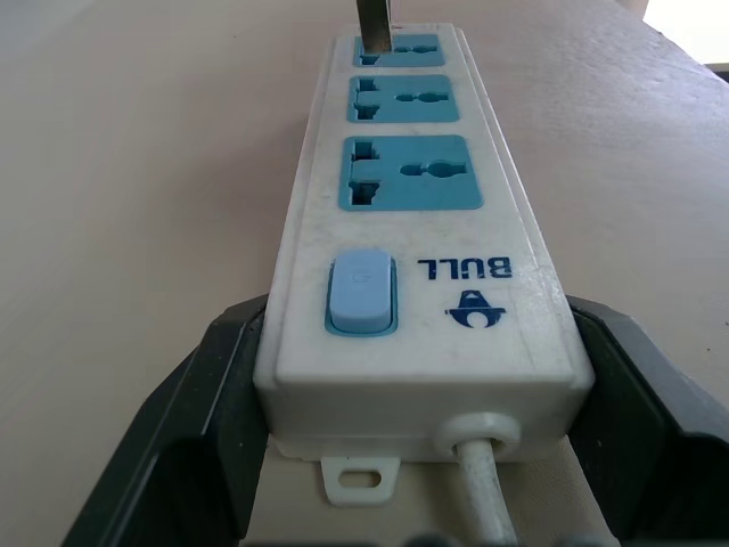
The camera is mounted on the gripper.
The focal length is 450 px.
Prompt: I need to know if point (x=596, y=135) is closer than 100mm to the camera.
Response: no

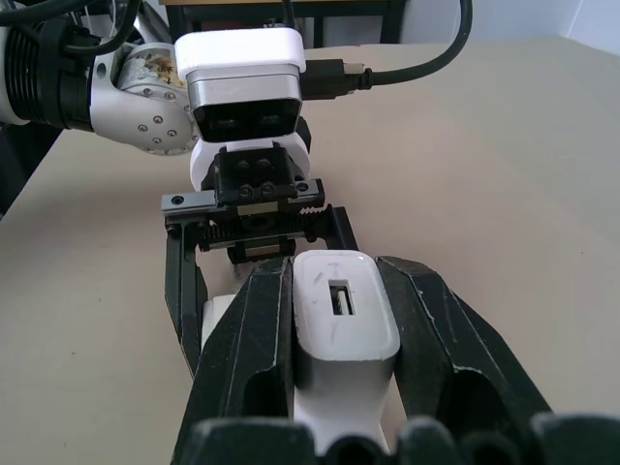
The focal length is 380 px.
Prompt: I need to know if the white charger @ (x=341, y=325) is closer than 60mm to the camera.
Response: no

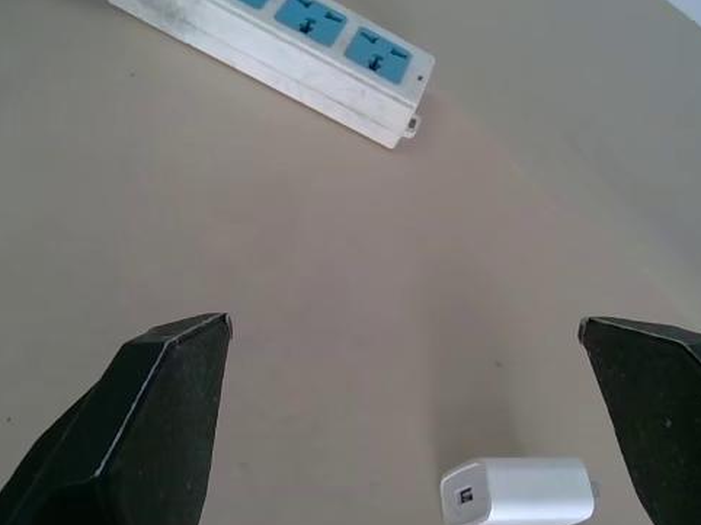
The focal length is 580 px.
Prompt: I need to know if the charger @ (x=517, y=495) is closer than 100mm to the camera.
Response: no

